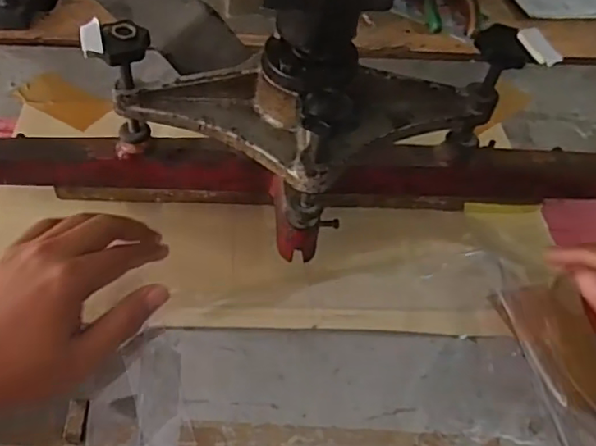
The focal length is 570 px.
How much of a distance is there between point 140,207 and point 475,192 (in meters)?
0.264

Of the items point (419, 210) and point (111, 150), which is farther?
point (419, 210)

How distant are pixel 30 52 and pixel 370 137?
401mm

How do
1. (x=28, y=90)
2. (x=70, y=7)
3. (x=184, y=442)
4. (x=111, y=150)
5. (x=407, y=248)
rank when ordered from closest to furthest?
1. (x=184, y=442)
2. (x=111, y=150)
3. (x=407, y=248)
4. (x=28, y=90)
5. (x=70, y=7)

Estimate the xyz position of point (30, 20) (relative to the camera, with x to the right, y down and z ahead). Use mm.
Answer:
(-299, -227, 586)

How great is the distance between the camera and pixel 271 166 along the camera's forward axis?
36.1 cm

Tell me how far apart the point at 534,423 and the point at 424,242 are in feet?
0.454

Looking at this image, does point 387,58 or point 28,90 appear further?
point 387,58

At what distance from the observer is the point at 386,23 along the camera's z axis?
25.72 inches

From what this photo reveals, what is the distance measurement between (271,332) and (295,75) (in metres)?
0.178

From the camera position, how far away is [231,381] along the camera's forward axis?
38.8 cm

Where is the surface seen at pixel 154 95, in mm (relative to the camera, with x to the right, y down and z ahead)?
(-96, -86, 369)

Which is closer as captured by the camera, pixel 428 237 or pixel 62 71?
pixel 428 237

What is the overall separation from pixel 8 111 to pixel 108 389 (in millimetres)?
298

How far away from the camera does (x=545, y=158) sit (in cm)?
46.7

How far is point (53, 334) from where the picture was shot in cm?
31.6

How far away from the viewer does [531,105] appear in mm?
594

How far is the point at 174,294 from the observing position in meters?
0.411

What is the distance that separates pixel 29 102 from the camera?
51.8 centimetres

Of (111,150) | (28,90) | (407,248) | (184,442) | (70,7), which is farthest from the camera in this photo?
(70,7)

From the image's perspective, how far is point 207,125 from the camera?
370 millimetres

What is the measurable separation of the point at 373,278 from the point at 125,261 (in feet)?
0.603

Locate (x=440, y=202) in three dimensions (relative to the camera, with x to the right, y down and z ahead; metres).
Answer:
(0.112, -0.019, 0.490)
